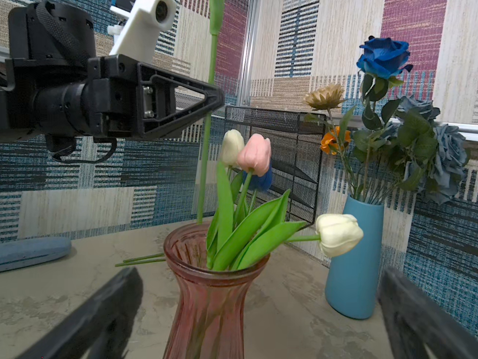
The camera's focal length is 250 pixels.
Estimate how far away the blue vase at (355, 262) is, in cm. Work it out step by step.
Actual size ≈ 21.3 cm
Edges: (346, 316), (365, 203)
Size in the image = sqrt((365 - 346)^2 + (316 - 203)^2) = 115 px
Distance from the camera = focal length * actual size / size in the image = 250 * 21.3 / 115 = 46.3 cm
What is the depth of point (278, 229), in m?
0.193
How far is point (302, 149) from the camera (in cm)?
77.6
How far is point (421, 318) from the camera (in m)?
0.072
